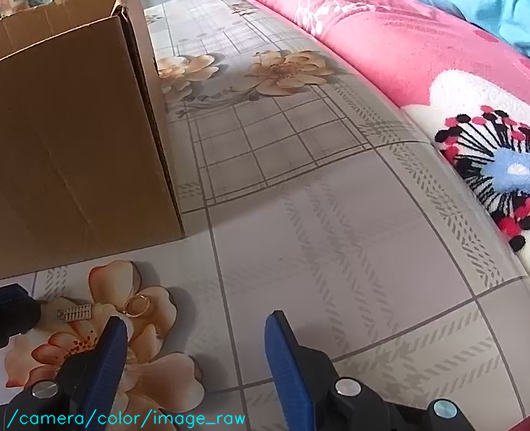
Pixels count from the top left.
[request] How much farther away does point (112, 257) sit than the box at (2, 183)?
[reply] Roughly 53 mm
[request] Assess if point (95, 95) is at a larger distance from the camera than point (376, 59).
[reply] No
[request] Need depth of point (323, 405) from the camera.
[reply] Roughly 73 mm
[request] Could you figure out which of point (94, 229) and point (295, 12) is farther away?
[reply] Point (295, 12)
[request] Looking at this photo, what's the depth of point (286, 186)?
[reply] Roughly 183 mm
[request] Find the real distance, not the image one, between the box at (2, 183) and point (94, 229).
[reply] Roughly 50 mm
